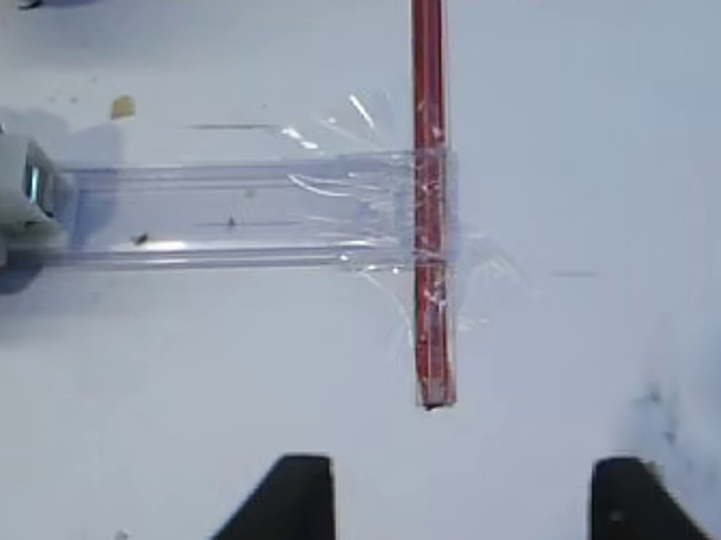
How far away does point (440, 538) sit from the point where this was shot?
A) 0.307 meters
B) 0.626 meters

A

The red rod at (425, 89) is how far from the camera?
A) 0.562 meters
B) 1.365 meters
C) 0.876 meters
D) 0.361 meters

D

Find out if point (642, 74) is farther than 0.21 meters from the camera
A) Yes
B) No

A

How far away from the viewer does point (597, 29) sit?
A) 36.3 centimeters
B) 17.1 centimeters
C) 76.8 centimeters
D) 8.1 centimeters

A

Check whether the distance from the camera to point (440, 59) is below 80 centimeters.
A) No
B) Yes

B

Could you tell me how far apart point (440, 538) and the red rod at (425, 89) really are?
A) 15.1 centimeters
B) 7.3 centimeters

A

